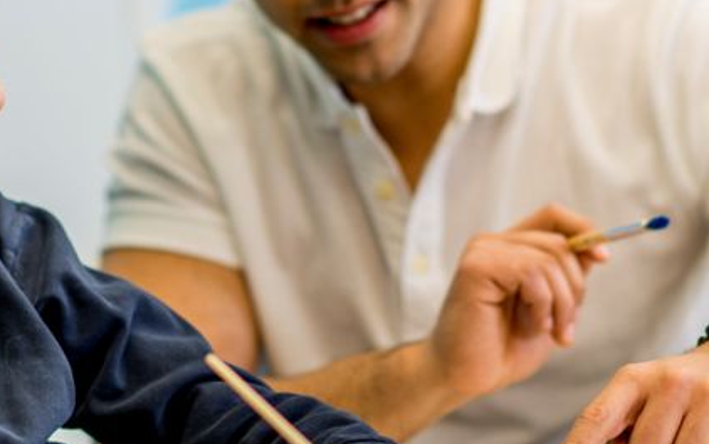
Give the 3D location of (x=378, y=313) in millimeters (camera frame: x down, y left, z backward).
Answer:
(96, -26, -1918)

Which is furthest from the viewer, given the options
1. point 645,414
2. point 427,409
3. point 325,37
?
point 325,37

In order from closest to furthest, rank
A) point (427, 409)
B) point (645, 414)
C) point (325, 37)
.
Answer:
point (645, 414)
point (427, 409)
point (325, 37)

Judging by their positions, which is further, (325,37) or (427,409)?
(325,37)

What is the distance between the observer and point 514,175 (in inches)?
75.6

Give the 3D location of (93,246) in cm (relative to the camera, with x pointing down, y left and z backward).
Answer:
(4, 46, -322)

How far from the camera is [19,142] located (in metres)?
3.19

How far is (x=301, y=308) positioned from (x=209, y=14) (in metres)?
0.39

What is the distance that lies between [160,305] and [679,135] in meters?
0.74

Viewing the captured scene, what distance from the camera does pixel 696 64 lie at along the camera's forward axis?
74.3 inches

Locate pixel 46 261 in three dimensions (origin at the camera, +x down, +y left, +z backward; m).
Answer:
(0.03, 0.22, -1.30)

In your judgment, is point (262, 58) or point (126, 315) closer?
point (126, 315)

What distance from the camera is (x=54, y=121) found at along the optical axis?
3.18m

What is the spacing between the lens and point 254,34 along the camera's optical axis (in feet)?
6.74

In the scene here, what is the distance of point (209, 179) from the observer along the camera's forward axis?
197cm

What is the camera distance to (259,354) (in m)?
1.98

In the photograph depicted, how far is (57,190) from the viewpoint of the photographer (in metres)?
3.20

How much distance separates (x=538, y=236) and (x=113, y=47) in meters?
1.83

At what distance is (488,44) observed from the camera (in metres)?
1.92

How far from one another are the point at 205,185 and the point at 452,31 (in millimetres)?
315

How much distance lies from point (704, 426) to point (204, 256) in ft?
2.83

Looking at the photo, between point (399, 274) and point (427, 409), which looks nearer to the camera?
point (427, 409)

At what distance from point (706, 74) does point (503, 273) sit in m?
0.53
